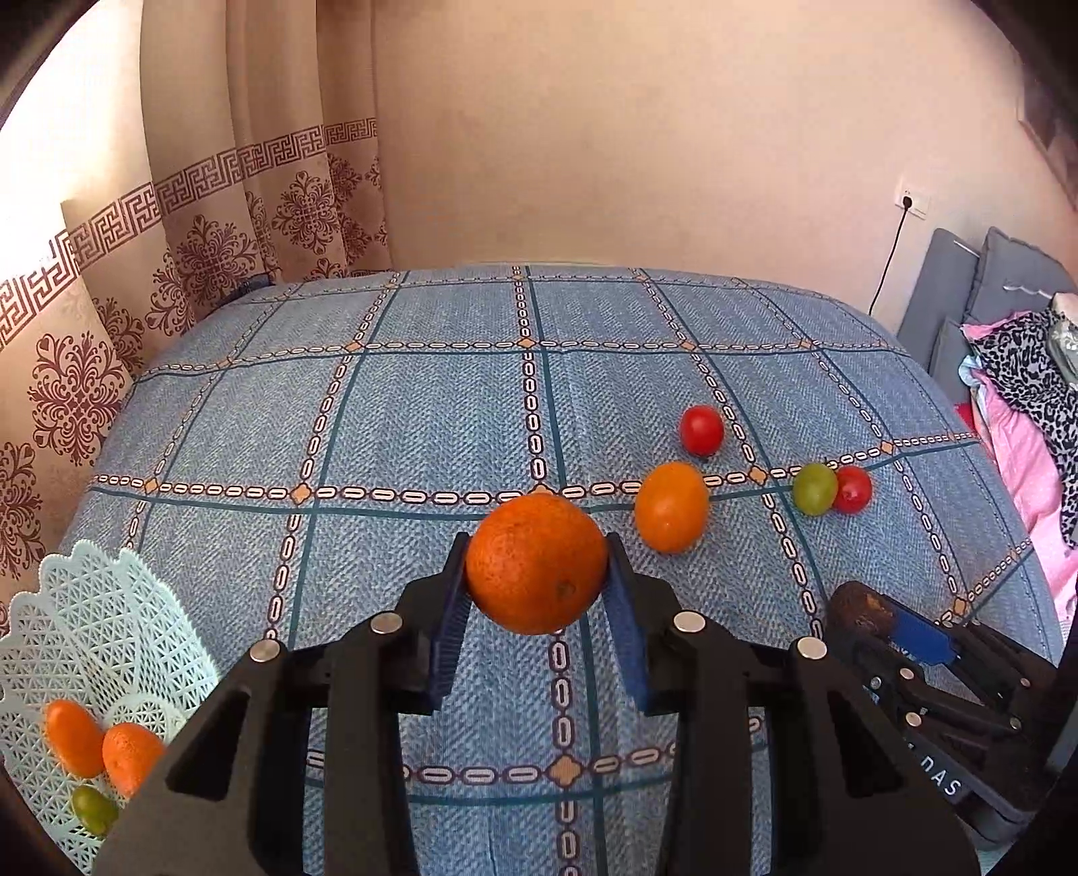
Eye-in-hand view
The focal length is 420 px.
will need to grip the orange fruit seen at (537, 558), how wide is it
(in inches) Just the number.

1.4

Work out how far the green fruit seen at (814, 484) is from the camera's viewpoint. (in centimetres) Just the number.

18.6

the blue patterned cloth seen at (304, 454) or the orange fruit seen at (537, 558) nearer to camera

orange fruit

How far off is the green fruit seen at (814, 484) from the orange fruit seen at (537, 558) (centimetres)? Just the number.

17.4

